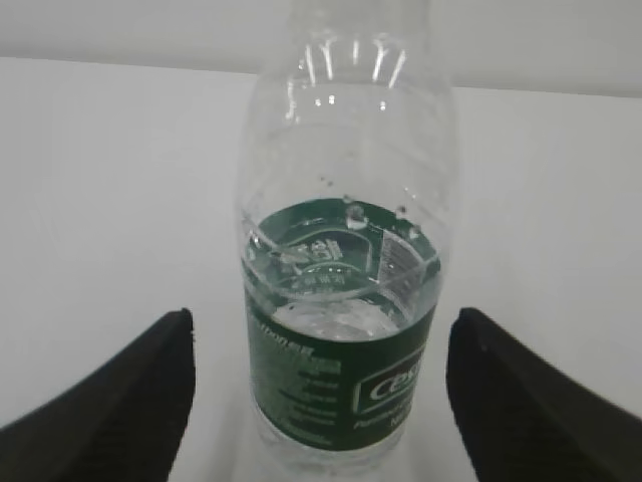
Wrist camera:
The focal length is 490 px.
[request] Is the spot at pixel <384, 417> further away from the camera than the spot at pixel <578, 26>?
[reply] no
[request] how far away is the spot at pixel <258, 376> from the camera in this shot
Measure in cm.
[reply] 15.1
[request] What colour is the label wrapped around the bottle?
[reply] Dark green
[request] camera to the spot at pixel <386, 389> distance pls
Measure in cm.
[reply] 13.9
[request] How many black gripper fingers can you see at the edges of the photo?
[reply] Two
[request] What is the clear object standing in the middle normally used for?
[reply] It is used for holding a drink, such as water.
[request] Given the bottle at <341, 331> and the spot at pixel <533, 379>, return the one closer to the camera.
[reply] spot at pixel <533, 379>
